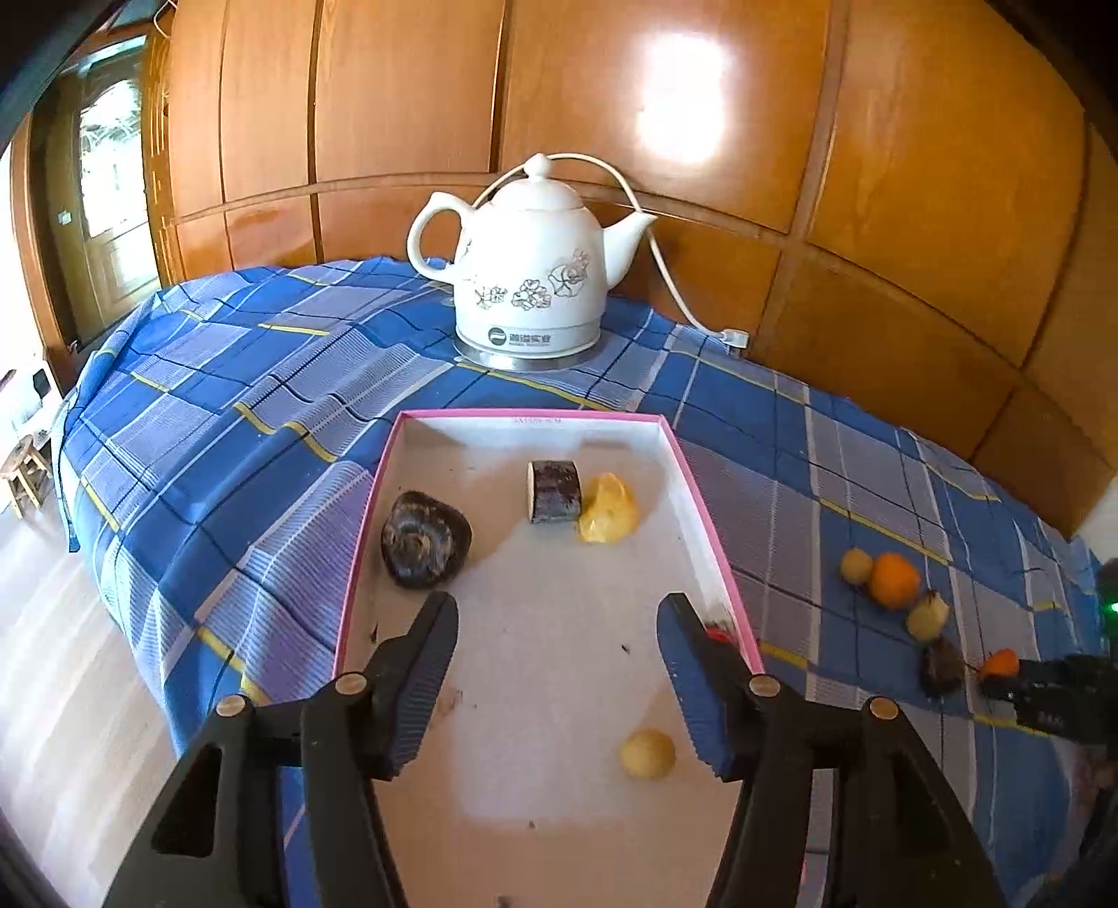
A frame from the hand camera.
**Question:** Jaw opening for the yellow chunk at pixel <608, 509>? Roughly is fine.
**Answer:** Around 3 centimeters.

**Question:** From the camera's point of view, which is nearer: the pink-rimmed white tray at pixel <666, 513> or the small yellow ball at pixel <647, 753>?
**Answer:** The small yellow ball.

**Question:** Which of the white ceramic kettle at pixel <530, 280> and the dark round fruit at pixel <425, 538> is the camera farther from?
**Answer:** The white ceramic kettle.

